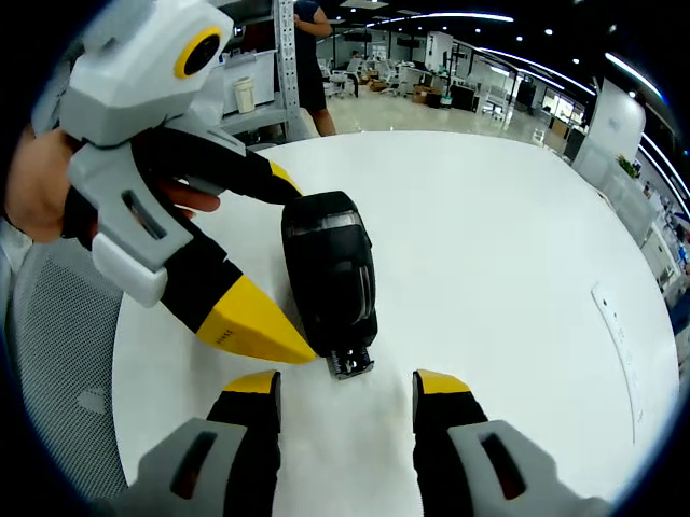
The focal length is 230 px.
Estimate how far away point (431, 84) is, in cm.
331.3
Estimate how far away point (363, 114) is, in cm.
278.3
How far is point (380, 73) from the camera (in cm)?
359.5
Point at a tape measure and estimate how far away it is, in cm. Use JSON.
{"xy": [329, 275], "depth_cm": 11.0}
